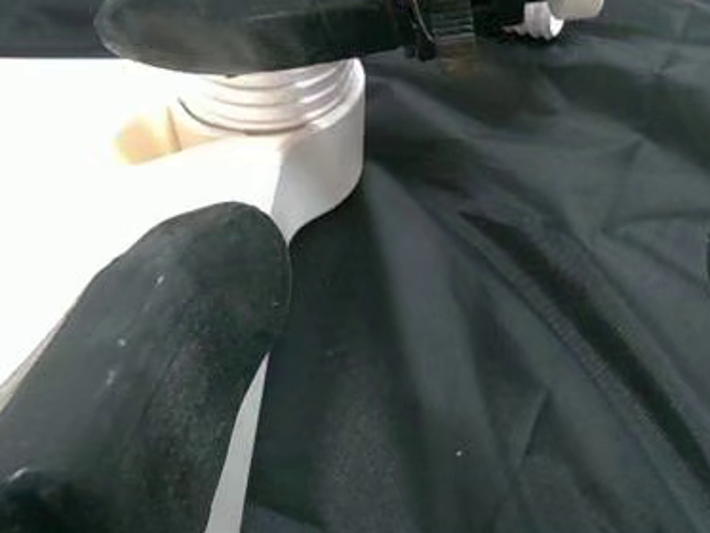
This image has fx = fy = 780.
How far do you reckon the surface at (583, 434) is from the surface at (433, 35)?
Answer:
109 mm
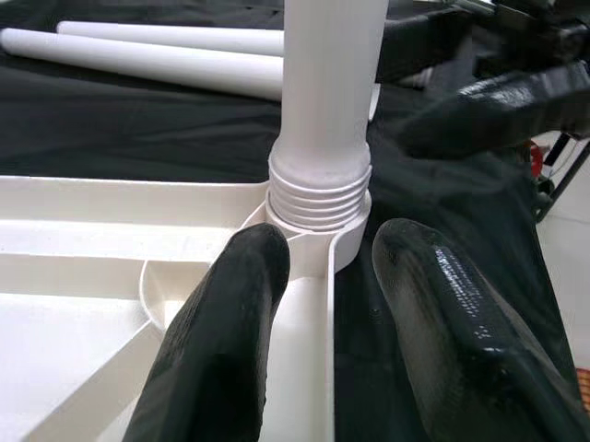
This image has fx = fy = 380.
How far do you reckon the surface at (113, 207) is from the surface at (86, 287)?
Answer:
56 mm
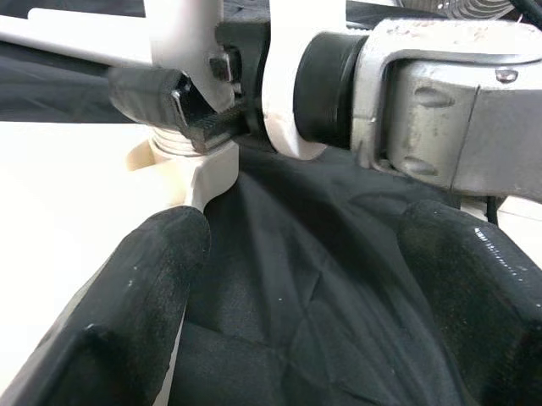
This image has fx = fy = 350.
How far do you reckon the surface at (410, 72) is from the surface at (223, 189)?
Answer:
148 mm
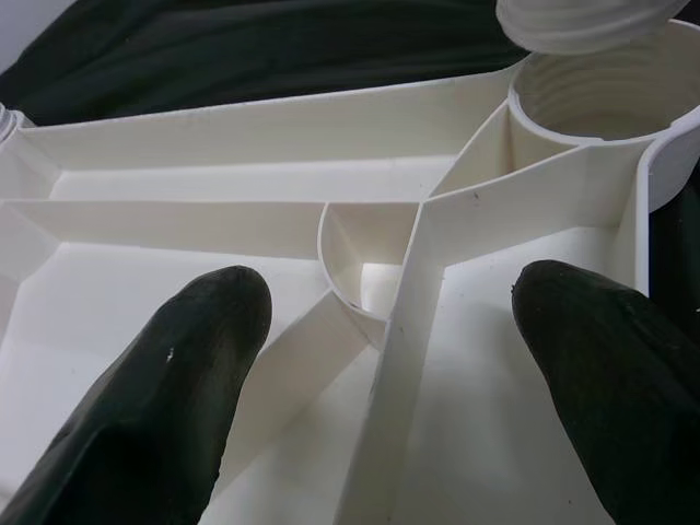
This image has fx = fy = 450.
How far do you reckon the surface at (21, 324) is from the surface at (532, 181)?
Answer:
254 mm
